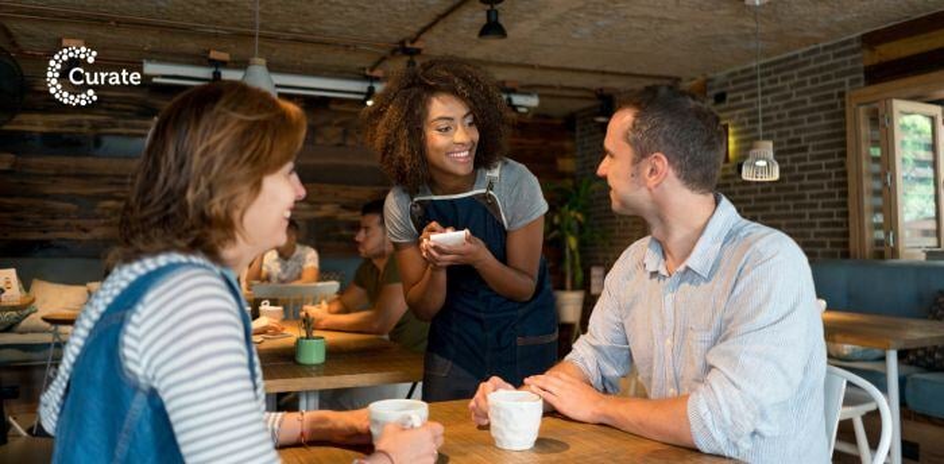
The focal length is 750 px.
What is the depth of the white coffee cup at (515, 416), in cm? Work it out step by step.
Endpoints: (515, 390), (515, 451)
Actual span ≈ 10.5 cm
Apparent span = 451 − 390 = 61 px
Distance from the camera = focal length × actual span / apparent span = 750 × 10.5 / 61 = 129.1 cm
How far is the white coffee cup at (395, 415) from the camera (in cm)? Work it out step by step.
Endpoints: (369, 426), (428, 405)
Actual span ≈ 10.4 cm
Apparent span = √((428 − 369)² + (426 − 405)²) = 63 px
Distance from the camera = focal length × actual span / apparent span = 750 × 10.4 / 63 = 123.8 cm
